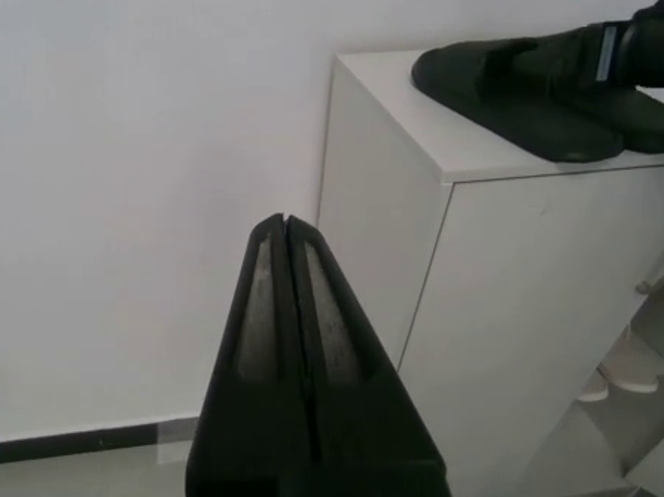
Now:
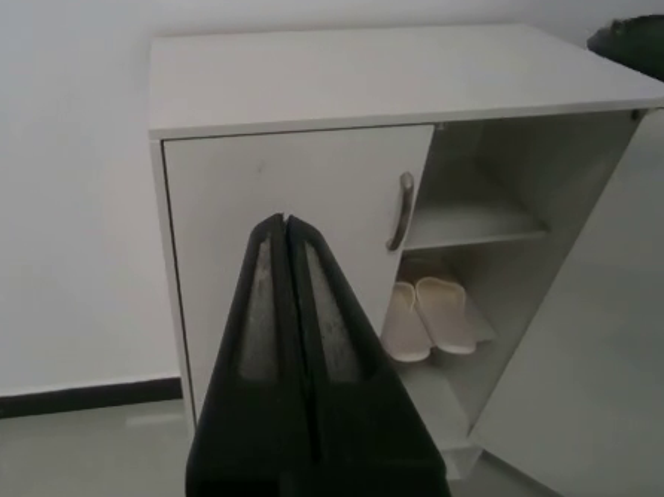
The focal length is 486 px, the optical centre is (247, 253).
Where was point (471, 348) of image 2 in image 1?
[653, 387]
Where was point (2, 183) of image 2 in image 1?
[147, 210]
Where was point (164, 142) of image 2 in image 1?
[456, 184]
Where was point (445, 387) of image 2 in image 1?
[588, 423]
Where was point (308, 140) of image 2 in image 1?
[605, 179]
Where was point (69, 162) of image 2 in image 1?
[222, 187]
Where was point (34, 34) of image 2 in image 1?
[213, 47]
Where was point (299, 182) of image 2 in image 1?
[577, 225]
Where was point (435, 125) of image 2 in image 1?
out of view
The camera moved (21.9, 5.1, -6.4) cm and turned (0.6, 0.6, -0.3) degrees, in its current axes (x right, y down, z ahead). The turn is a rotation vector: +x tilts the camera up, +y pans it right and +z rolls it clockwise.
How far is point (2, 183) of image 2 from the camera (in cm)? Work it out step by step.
In image 1: (147, 210)
Lens distortion: small
With the camera's turn undone = (147, 210) rotated by (-0.6, -0.6, 0.3) degrees = (142, 214)
Shift in x = 142 - 2 = 140 px
Pixels from centre = 142 - 247 = -105 px
Depth = (focal length · move right - pixels from centre · move ahead) / shift = (486 · 21.9 - (-105) · (-6.4)) / 140 = (10643.4 - 672) / 140 = 9971.4 / 140 = 71.2 cm
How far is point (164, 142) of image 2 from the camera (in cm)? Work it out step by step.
In image 1: (456, 184)
Lens distortion: small
With the camera's turn undone = (456, 184) rotated by (-0.6, -0.6, 0.3) degrees = (450, 191)
Shift in x = 450 - 164 = 286 px
Pixels from centre = 450 - 247 = 203 px
Depth = (focal length · move right - pixels from centre · move ahead) / shift = (486 · 21.9 - 203 · (-6.4)) / 286 = (10643.4 - (-1299.2)) / 286 = 11942.6 / 286 = 41.8 cm
